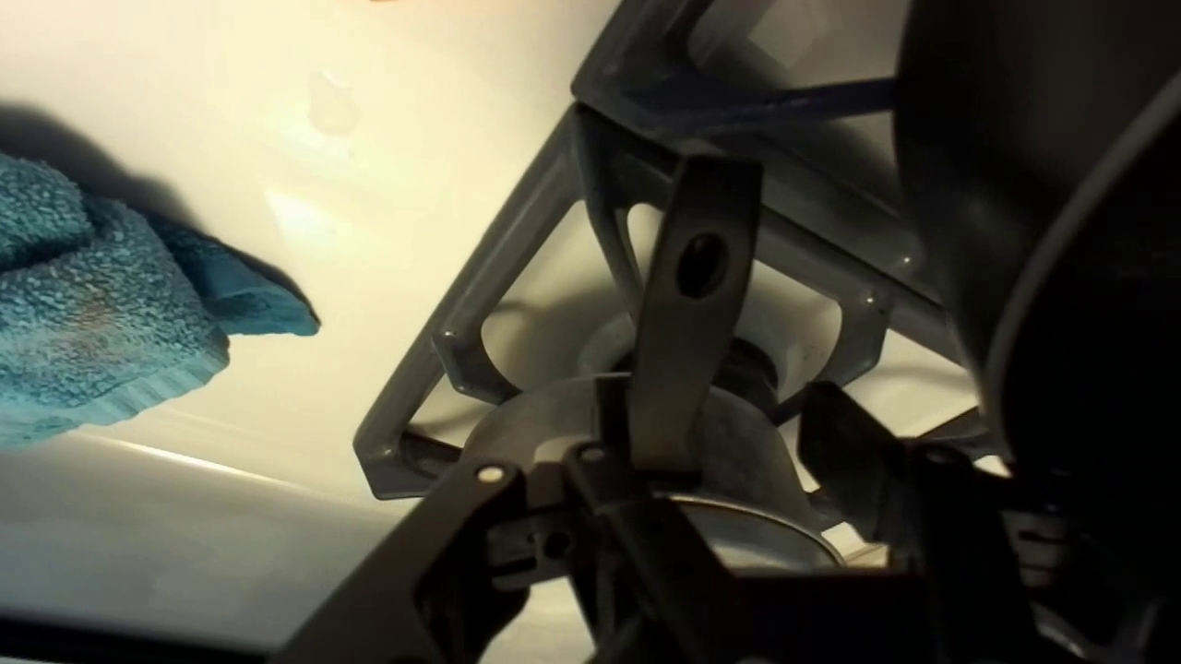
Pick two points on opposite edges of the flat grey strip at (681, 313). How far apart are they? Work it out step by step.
Real size ≈ 2.2 cm
Edge pixels: (642, 304), (735, 326)
Size in pixels = √((735 - 642)² + (326 - 304)²) = 96 px
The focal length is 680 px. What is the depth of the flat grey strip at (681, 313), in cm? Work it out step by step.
Depth = focal length × real size / size in pixels = 680 × 2.2 / 96 = 15.6 cm
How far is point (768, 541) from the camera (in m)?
0.203
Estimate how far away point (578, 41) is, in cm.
17.9
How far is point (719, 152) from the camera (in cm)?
19.9
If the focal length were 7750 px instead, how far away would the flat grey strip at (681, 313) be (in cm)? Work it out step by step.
Depth = focal length × real size / size in pixels = 7750 × 2.2 / 96 = 177.6 cm
